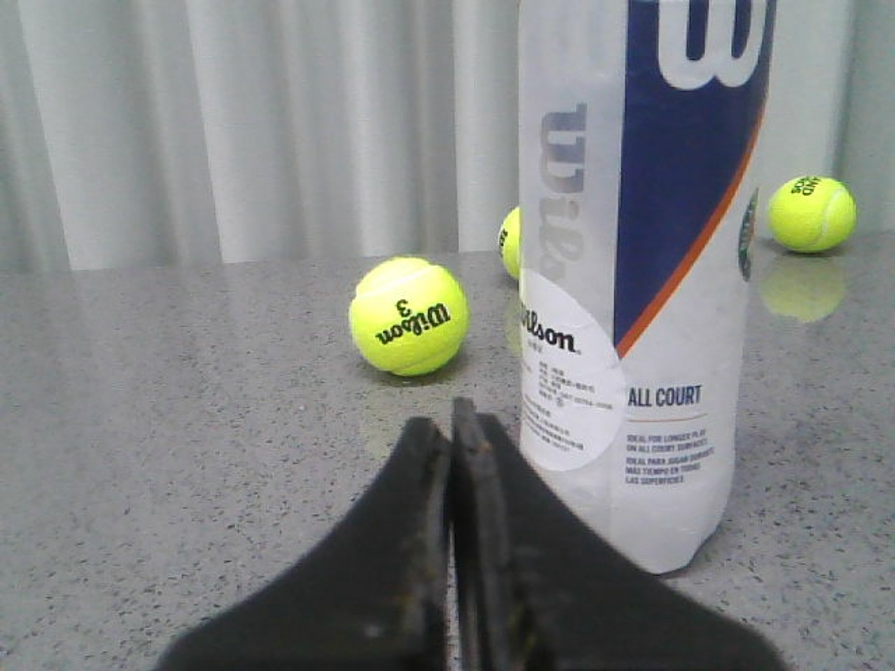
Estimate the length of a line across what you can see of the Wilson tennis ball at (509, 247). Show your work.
Physical size ≈ 4.5 cm
Opposite edges: (509, 214), (509, 271)
Size in pixels = 271 − 214 = 57 px
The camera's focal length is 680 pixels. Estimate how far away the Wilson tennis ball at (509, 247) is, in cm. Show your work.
Distance = focal length × physical size / size in pixels = 680 × 4.5 / 57 = 53.7 cm
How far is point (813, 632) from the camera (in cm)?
20.9
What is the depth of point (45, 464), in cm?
32.4
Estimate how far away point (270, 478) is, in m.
0.303
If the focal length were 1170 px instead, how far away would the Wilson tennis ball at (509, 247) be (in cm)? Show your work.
Distance = focal length × physical size / size in pixels = 1170 × 4.5 / 57 = 92.4 cm
